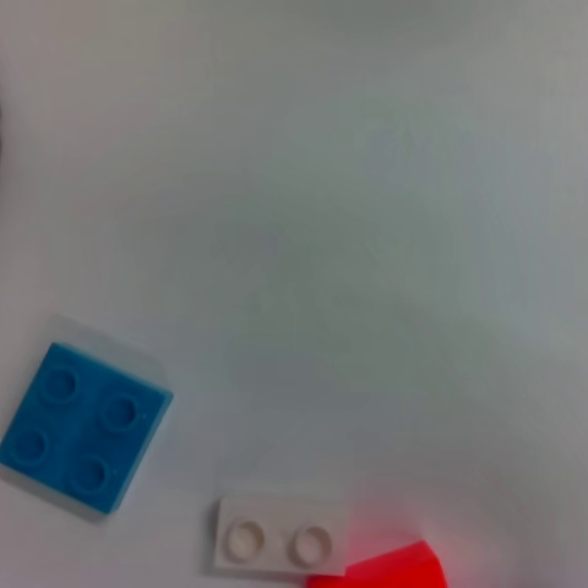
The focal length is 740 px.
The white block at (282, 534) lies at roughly 180 millimetres from the camera.
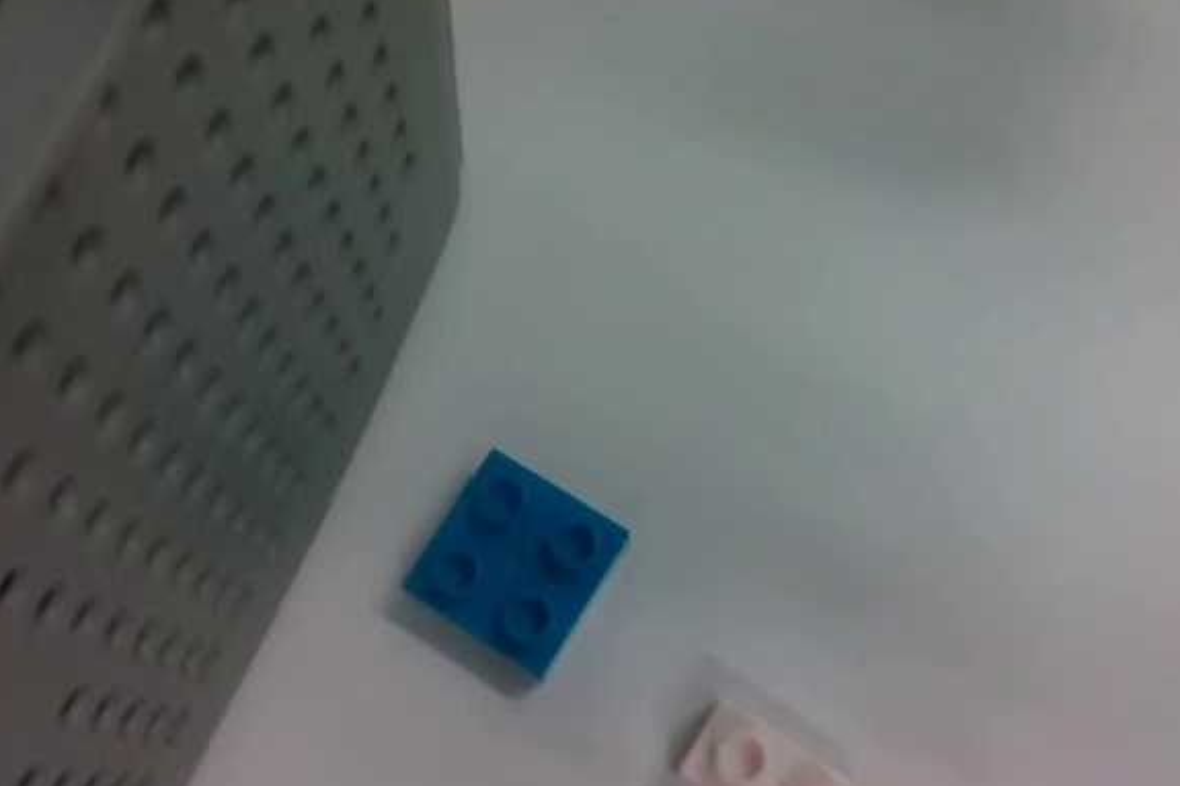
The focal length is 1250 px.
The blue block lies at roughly 230 millimetres from the camera.
